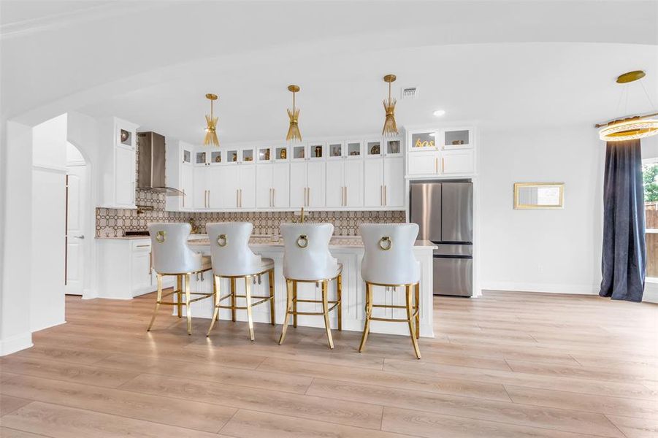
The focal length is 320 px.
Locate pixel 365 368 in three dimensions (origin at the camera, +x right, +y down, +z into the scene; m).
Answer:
(0.27, 1.10, 2.32)

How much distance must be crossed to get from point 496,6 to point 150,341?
348cm

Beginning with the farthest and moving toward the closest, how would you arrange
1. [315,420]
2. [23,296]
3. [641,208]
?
[641,208] > [23,296] > [315,420]

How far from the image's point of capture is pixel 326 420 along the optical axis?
171 cm

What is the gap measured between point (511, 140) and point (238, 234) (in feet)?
14.9

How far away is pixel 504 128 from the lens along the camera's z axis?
4.87 m

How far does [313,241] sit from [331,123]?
8.34 ft

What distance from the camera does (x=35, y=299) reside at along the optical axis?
305cm

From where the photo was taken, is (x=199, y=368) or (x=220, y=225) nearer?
(x=199, y=368)

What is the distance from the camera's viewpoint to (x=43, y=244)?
310cm

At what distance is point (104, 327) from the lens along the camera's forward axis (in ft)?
10.5

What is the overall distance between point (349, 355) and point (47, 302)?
10.0 feet

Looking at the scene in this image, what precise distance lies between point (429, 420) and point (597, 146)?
5111 mm

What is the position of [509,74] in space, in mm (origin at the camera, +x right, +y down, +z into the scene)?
(1771, -1423, 3098)

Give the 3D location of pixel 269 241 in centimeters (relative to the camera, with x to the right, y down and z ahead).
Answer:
(-64, 24, 335)

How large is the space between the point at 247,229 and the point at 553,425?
2473 millimetres

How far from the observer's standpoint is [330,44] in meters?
1.79

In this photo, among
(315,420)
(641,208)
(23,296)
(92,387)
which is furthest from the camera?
(641,208)

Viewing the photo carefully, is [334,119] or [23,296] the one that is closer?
[23,296]

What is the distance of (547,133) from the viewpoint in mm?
4883

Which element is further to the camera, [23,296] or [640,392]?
[23,296]

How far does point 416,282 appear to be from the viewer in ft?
8.39

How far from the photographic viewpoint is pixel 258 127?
4855 millimetres
